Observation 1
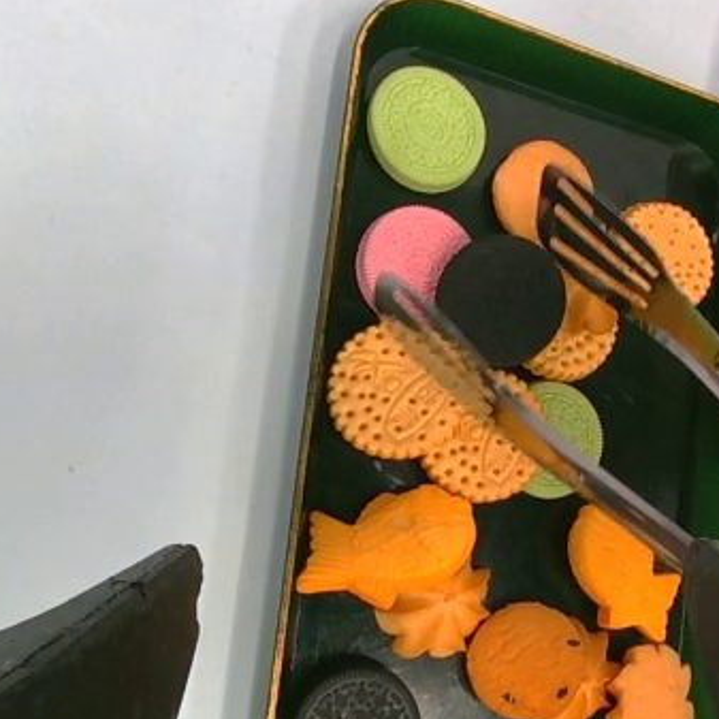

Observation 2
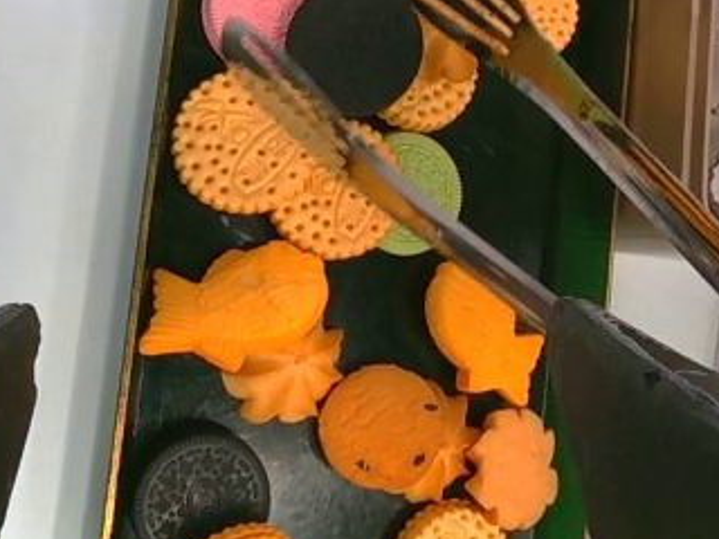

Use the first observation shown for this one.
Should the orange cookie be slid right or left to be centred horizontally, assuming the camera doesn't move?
Left
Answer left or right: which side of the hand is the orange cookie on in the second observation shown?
Right
